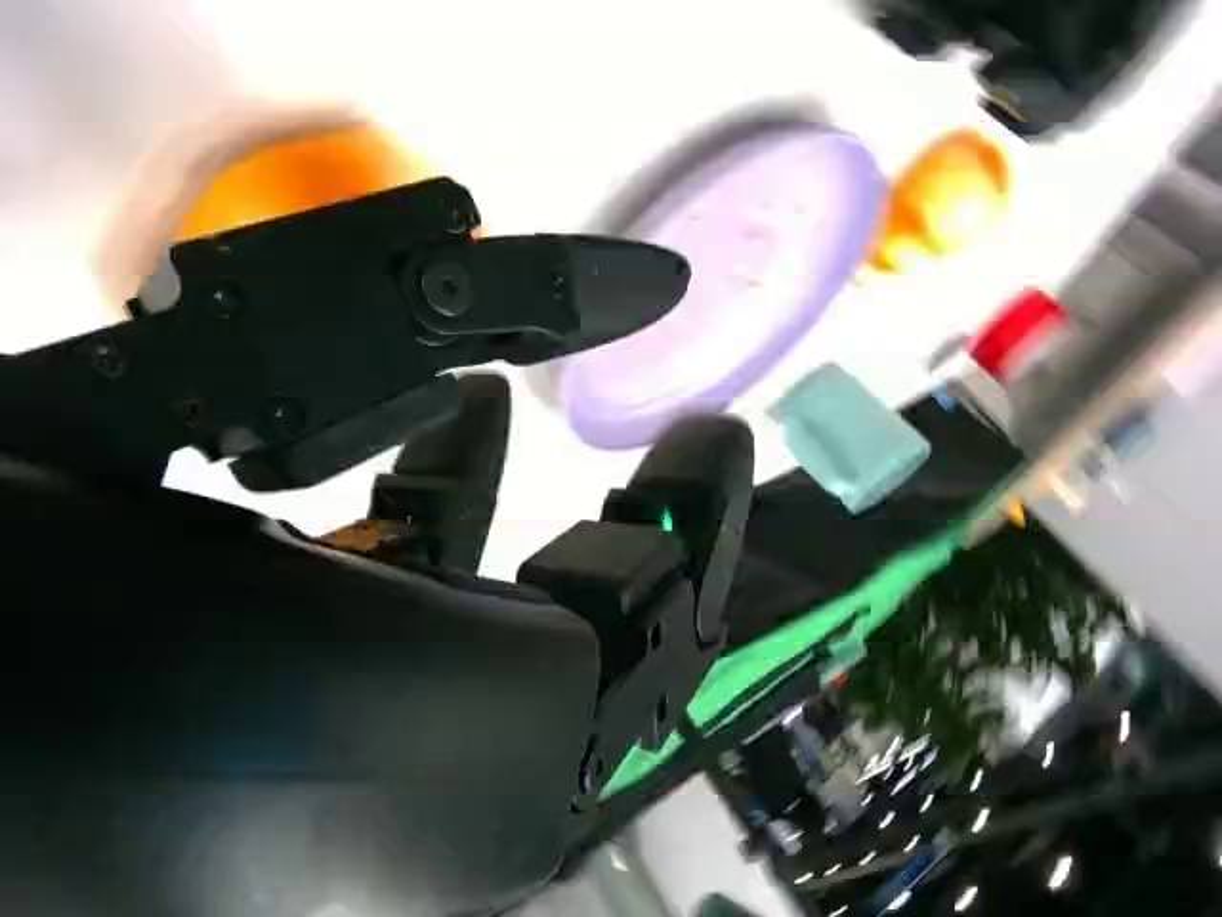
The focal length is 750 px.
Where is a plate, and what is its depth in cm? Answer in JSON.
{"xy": [745, 268], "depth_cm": 40.4}
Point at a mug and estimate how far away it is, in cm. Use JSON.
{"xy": [841, 440], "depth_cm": 56.3}
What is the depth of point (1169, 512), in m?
2.25
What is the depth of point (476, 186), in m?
0.26
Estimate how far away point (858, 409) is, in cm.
57.1
